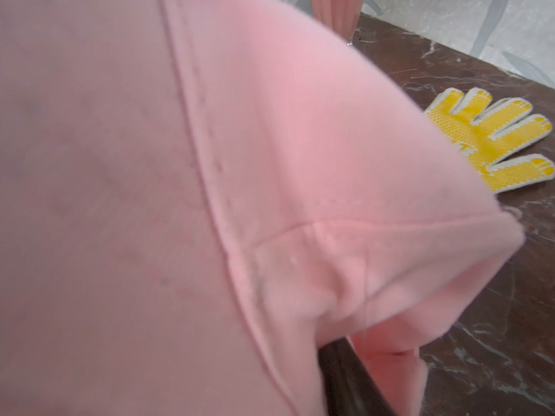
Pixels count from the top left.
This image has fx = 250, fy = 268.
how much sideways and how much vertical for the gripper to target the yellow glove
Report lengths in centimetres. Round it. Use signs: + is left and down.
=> -26, -1
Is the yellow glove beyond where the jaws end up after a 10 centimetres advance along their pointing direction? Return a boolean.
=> true
